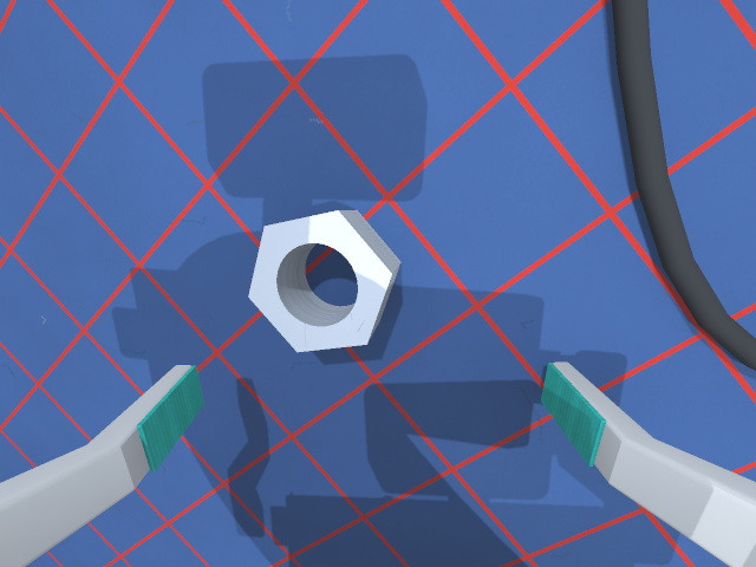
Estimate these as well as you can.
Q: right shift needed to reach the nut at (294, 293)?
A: No
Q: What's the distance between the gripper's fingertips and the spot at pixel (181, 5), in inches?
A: 5
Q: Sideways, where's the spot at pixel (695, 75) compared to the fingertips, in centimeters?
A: 8 to the right
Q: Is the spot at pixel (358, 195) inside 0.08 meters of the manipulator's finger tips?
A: Yes
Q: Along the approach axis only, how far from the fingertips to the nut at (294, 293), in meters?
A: 0.01
